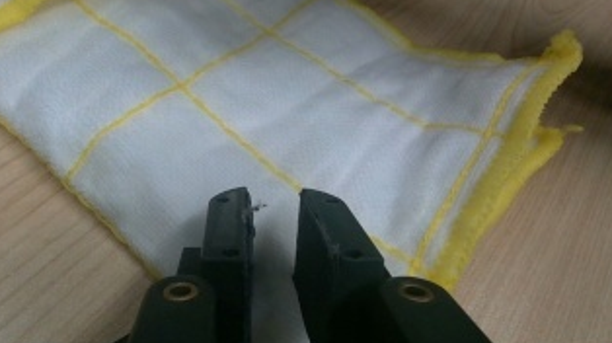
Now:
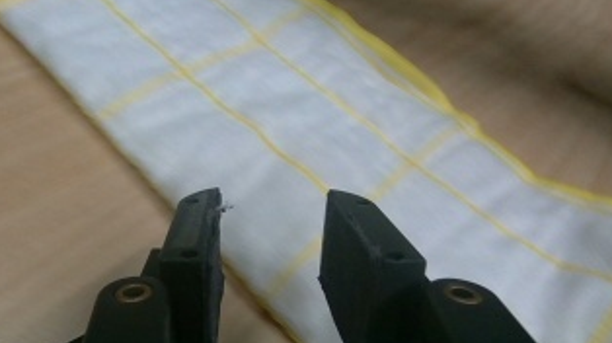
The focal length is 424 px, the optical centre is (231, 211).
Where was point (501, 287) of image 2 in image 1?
[357, 151]
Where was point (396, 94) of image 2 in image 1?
out of view
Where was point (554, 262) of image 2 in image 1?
[418, 122]
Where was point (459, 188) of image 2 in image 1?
[320, 55]
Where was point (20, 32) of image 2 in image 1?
out of view
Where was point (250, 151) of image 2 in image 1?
[65, 21]
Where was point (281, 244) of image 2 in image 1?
[94, 119]
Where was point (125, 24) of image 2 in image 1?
out of view
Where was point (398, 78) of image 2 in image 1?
out of view
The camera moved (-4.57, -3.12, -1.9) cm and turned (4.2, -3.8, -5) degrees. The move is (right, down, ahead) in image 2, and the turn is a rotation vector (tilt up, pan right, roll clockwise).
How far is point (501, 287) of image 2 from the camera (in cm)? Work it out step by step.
Match in image 1: (357, 151)
Lens distortion: small
With the camera's turn undone = (357, 151) rotated by (-4.2, 3.8, 5) degrees = (391, 194)
Disparity in x = 391 − 501 = -110 px
Pixels from centre = 391 − 231 = 160 px
Depth = (focal length × move right − pixels from centre × move ahead) / disparity = (424 × (-4.57) − 160 × (-1.9)) / (-110) = (-1937.68 − (-304)) / (-110) = -1633.68 / (-110) = 14.9 cm
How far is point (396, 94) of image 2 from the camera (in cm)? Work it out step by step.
Match in image 1: out of view, so can't triangulate
Depth ≈ 19.1 cm
